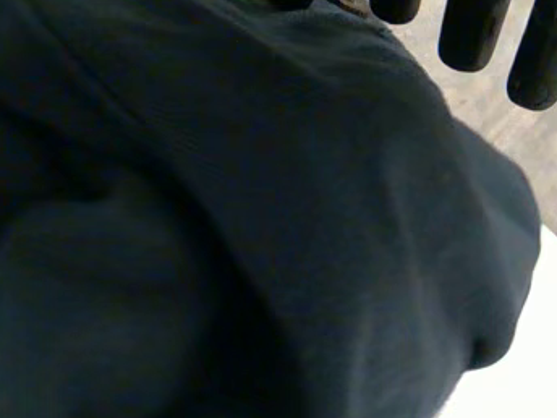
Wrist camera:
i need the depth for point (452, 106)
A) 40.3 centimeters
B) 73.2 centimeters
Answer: B) 73.2 centimeters
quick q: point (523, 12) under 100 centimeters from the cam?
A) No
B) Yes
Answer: B) Yes
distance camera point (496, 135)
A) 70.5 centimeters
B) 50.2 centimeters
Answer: A) 70.5 centimeters
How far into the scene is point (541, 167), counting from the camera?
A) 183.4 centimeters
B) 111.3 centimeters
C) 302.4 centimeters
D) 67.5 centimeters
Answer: D) 67.5 centimeters
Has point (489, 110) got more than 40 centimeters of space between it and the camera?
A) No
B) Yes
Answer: B) Yes
